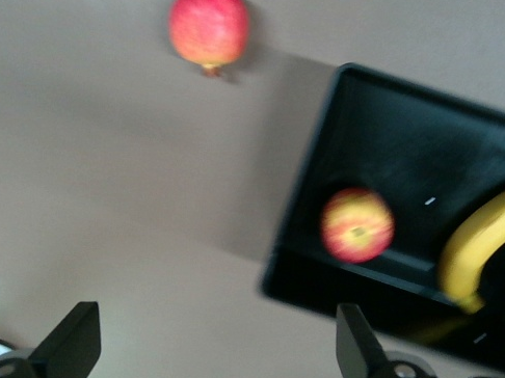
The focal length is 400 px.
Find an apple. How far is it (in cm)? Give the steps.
Pixel: (356, 217)
Edge pixels: (354, 188), (360, 262)
Apparent size = √((360 − 354)² + (262 − 188)²) = 74 px
Physical size ≈ 7.6 cm
Depth = focal length × physical size ÷ apparent size = 400 × 7.6 ÷ 74 = 41.1 cm
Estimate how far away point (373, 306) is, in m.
0.445
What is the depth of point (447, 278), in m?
0.445
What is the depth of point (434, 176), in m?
0.446
